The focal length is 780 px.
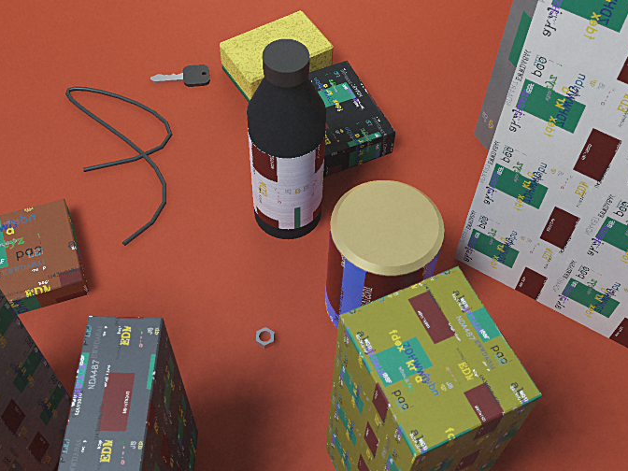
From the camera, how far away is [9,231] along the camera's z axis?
1.958 ft

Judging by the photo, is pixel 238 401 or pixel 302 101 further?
pixel 238 401

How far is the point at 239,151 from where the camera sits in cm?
67.1

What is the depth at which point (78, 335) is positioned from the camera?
57.4cm

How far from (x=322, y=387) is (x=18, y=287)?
0.231 meters

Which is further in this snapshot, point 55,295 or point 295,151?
point 55,295

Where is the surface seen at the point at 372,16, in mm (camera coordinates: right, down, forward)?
(58, -216, 768)

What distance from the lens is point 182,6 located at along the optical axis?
2.521 feet

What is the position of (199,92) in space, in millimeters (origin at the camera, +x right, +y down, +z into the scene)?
(-103, -128, 707)

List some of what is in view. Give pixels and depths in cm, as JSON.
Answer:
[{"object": "can", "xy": [379, 244], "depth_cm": 49.2}, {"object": "bottle", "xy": [287, 143], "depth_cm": 52.4}, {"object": "nut", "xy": [264, 333], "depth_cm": 57.5}]

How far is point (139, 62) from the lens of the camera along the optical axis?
28.57 inches

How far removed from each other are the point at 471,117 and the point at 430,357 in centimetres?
39.1

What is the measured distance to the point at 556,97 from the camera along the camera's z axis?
441 millimetres

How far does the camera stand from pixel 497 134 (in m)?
0.489

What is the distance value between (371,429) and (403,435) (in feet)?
0.172

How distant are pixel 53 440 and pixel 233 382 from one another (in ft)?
0.409

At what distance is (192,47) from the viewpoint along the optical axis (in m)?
0.738

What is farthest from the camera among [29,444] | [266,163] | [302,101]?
[266,163]
